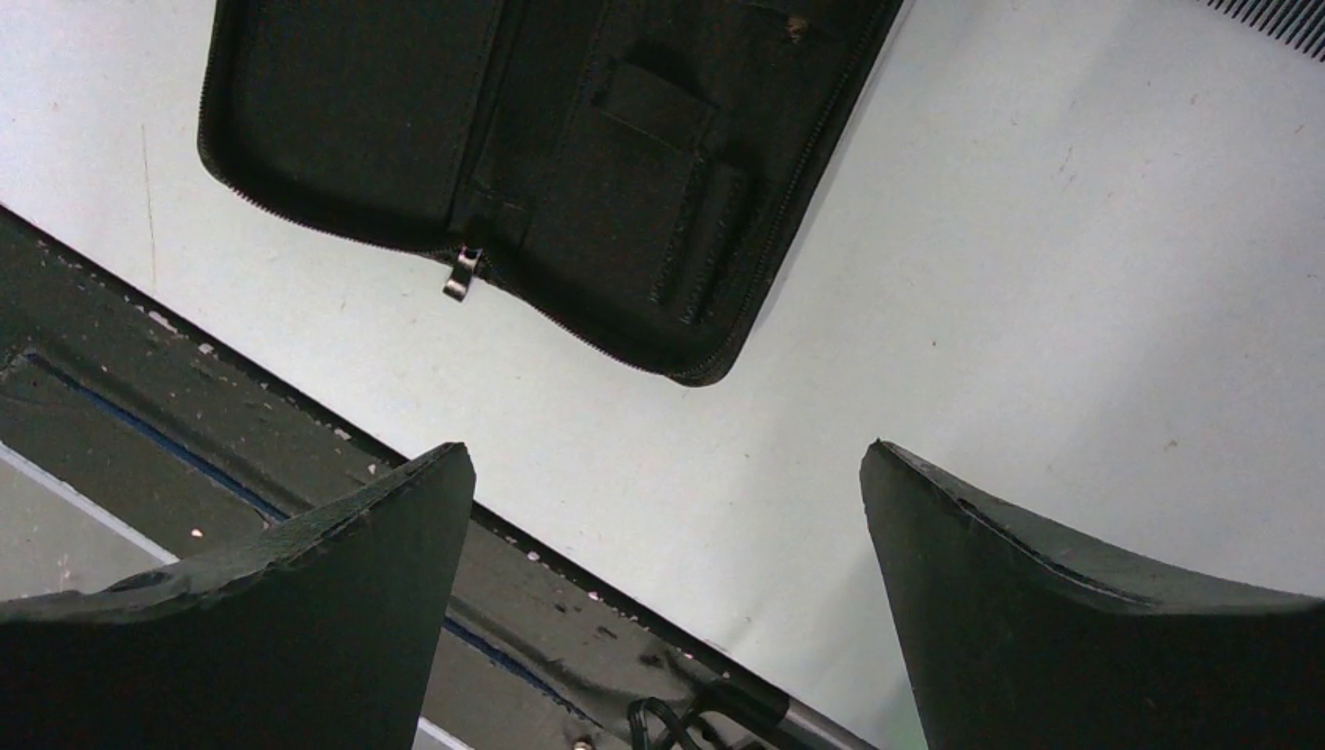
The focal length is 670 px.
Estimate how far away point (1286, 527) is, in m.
0.231
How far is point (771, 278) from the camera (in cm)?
22.8
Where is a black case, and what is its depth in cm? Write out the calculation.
Position in the image: (567, 144)
Edges: (239, 192), (811, 192)
Span in the image = 811 − 239 = 572 px
Real span ≈ 20.4 cm
Distance = focal length × real span ÷ span in the image = 670 × 20.4 ÷ 572 = 23.9 cm
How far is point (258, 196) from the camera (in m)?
0.244
